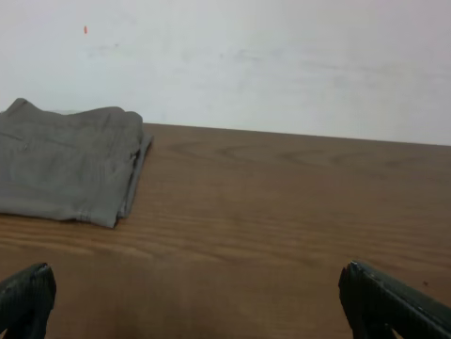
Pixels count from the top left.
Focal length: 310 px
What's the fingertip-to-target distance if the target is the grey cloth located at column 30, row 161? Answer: 393 millimeters.
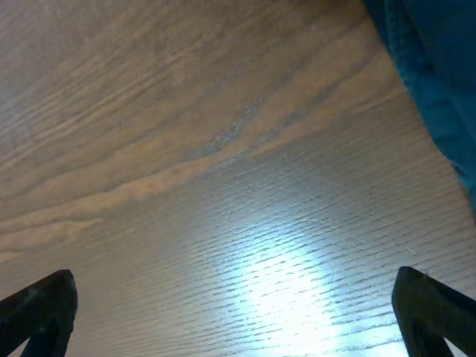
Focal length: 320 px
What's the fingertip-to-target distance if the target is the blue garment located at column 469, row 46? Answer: 182 millimeters.
